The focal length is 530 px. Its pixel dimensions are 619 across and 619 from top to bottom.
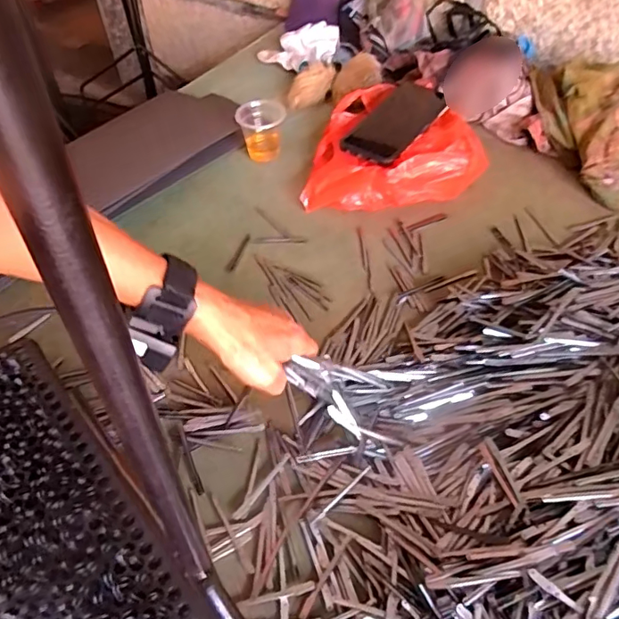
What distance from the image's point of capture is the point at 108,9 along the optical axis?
135.4 cm

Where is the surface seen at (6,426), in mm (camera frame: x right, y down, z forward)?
(-222, 86, 385)

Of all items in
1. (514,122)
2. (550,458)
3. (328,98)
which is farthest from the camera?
(328,98)

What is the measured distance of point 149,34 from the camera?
4.350 ft

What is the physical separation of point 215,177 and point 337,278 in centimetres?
24.7

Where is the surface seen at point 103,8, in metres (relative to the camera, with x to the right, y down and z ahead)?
(-0.532, -0.778, 1.362)

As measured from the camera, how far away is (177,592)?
12.91 inches

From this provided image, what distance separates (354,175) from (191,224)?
0.210 m

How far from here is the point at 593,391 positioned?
1.384ft

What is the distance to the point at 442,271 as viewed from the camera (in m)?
0.592

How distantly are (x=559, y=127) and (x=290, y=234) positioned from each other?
15.23 inches

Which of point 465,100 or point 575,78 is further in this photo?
point 465,100

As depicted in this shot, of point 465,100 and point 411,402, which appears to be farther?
point 465,100

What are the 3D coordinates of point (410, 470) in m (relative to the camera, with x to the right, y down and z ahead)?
(0.082, 0.130, 0.425)

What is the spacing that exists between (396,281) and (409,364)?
0.121 metres

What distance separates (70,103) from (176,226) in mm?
940

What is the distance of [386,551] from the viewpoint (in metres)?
0.400

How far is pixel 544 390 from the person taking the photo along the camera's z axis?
0.438 metres

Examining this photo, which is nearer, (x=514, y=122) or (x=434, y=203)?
(x=434, y=203)

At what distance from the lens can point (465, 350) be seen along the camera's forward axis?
486 millimetres

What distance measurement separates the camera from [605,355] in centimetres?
44.0

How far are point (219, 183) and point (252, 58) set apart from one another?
36.0 centimetres

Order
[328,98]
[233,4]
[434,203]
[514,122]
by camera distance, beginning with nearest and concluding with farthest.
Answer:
[434,203]
[514,122]
[328,98]
[233,4]
